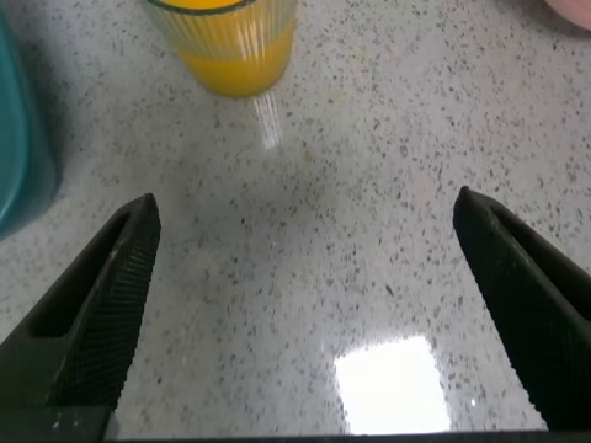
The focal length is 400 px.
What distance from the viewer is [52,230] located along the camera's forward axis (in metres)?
0.25

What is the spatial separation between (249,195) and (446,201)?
0.414ft

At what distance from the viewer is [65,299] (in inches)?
3.13

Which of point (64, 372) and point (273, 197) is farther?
point (273, 197)

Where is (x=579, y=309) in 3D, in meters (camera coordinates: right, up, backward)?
(0.059, -0.018, -0.085)

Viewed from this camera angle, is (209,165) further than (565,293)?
Yes

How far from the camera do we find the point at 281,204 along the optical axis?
25.7 cm

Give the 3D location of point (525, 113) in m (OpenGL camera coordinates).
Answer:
(0.149, 0.070, -0.263)

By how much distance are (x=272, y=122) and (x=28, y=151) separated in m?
0.14

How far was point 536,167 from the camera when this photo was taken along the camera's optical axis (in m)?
0.26

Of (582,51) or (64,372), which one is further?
(582,51)

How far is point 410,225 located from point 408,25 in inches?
5.28

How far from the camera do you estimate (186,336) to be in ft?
0.82

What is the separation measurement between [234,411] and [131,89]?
0.725 ft

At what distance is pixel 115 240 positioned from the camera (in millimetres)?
96

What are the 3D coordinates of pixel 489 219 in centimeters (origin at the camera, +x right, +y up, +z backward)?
(5.0, 0.1, -10.5)

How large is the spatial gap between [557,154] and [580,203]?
0.03m

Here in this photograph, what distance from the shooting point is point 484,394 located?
0.25 meters

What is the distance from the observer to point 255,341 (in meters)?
0.25

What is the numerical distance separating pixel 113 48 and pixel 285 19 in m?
0.14

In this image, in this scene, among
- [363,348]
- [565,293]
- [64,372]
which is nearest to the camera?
[64,372]

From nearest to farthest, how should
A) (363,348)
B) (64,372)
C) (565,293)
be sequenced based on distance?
(64,372), (565,293), (363,348)

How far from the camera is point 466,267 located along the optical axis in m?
0.26
